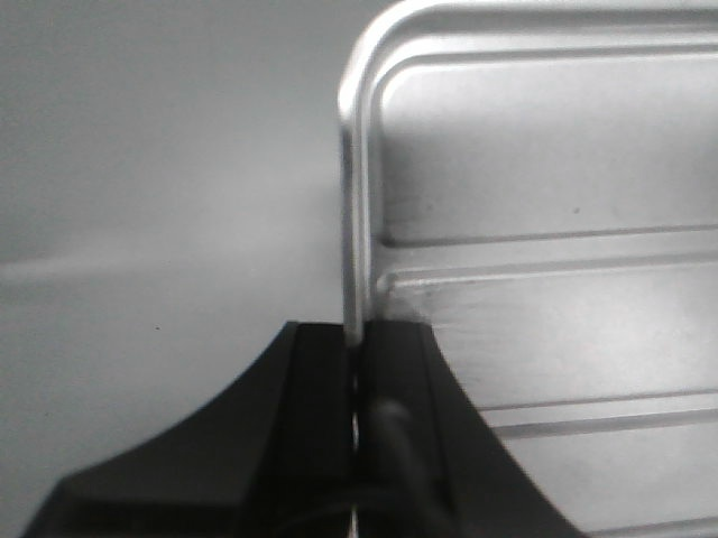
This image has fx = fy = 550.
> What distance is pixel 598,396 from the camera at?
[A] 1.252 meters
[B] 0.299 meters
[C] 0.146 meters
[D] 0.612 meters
[C] 0.146 meters
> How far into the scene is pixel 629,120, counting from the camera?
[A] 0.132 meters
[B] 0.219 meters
[A] 0.132 meters
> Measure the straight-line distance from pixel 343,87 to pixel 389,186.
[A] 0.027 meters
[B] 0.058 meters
[A] 0.027 meters
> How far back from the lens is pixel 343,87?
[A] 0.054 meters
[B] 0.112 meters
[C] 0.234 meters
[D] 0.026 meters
[B] 0.112 meters
